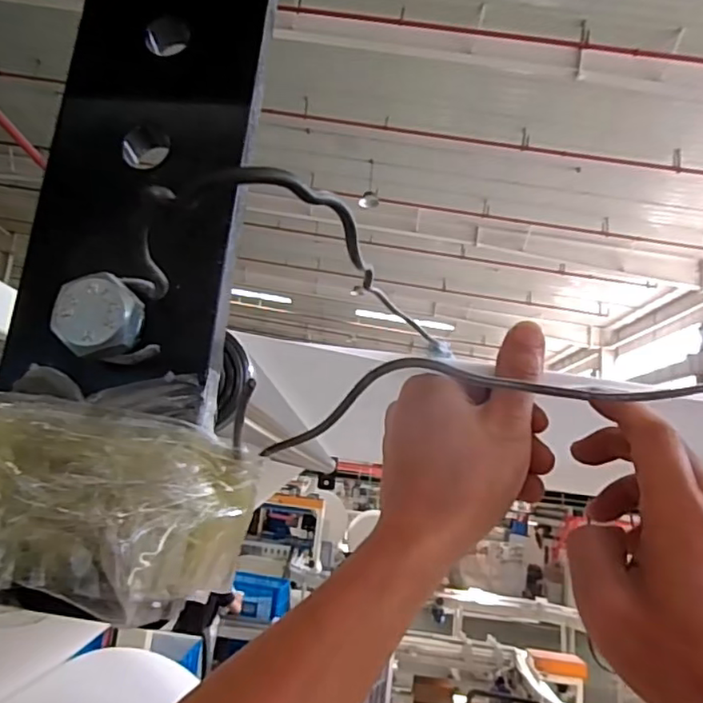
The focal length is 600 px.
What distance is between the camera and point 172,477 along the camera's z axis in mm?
172

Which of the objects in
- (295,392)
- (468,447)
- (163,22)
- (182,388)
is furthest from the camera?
(295,392)

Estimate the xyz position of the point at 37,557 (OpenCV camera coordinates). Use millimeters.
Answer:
(-91, 60, 165)

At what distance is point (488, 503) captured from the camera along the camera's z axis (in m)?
0.266

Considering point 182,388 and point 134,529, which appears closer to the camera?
point 134,529

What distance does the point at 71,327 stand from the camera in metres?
0.176

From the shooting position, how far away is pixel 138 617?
16.3 cm

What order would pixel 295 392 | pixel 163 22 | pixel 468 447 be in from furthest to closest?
pixel 295 392 > pixel 468 447 > pixel 163 22

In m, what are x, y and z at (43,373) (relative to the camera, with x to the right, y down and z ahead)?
(-0.098, 0.007, 0.182)

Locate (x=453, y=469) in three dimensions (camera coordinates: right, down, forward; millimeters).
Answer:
(45, 53, 272)

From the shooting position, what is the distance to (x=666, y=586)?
9.60 inches

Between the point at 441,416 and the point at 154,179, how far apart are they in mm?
166

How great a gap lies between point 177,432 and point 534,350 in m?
0.190

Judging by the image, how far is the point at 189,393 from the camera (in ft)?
0.614

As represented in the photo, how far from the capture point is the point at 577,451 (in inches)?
12.96

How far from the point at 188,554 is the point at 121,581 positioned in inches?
0.83

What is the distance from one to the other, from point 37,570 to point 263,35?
195 millimetres

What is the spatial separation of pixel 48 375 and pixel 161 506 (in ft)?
0.188

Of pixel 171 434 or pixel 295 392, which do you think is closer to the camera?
pixel 171 434

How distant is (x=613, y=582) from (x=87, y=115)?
0.276 meters

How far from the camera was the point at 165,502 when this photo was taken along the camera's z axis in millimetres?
169

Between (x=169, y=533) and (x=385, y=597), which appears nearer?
(x=169, y=533)

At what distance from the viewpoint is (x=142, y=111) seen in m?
0.209
